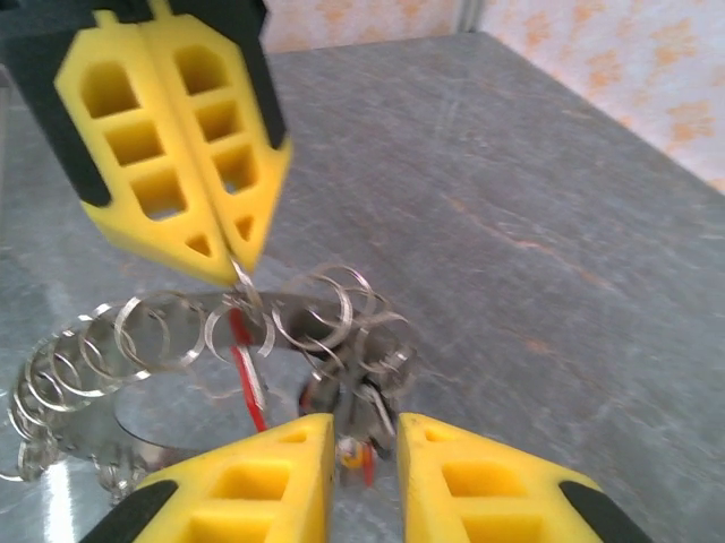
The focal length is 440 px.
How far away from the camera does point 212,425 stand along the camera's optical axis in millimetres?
278

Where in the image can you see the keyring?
(148, 333)

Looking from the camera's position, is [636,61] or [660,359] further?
[636,61]

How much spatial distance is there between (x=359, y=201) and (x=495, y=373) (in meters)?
0.207

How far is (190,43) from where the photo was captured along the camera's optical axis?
10.0cm

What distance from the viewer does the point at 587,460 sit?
0.284 metres

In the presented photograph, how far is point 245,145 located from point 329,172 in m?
0.358

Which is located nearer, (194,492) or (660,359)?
(194,492)

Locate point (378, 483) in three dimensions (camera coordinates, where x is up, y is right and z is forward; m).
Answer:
(-0.129, 0.007, 0.264)

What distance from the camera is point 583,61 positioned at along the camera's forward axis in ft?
2.075

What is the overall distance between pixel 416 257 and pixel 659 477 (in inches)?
9.11

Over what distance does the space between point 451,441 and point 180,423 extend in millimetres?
250

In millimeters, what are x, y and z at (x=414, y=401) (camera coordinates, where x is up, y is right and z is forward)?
(-91, 32, 301)

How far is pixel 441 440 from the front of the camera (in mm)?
78

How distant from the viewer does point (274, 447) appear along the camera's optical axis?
0.074 meters

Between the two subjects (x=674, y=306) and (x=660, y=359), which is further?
(x=674, y=306)

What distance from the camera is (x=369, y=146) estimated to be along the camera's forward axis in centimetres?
49.8

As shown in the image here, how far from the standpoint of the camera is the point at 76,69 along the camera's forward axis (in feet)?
0.292
